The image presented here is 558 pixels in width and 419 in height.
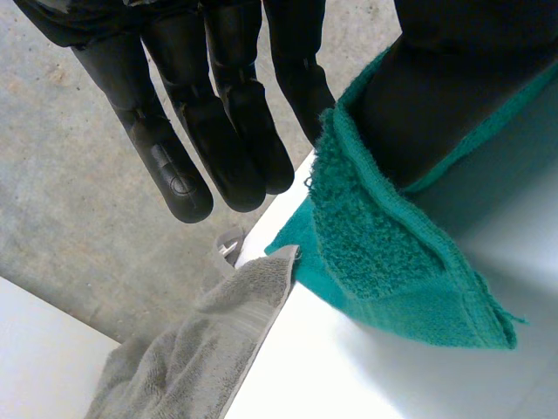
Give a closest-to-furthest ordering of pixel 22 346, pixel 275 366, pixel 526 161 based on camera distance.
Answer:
pixel 526 161 → pixel 275 366 → pixel 22 346

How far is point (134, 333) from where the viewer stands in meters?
0.63

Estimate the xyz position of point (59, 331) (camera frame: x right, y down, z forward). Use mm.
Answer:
(-351, 189, 541)

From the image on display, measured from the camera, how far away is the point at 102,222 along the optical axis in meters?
0.59

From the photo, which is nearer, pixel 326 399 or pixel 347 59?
pixel 326 399

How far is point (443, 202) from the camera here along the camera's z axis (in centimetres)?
22.6

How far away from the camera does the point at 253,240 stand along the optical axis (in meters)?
0.59

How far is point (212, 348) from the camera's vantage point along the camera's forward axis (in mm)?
375

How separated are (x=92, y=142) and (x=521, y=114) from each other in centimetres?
58.9

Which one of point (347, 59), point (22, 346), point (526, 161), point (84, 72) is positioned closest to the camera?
point (526, 161)

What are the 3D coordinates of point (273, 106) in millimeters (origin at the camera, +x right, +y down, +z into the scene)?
(-12, -197, 632)

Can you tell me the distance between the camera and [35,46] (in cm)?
53.4

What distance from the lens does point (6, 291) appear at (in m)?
0.54

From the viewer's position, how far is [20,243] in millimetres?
565

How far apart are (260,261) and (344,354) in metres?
0.15

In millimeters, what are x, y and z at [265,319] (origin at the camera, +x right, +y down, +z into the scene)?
(-14, 103, 329)

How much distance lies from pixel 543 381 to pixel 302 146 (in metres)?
0.57

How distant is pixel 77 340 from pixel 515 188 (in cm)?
62.2

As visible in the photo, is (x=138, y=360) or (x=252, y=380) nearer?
(x=252, y=380)

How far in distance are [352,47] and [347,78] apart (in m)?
0.06

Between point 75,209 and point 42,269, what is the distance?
116 mm

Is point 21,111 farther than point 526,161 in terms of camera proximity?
Yes

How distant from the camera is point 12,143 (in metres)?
0.54
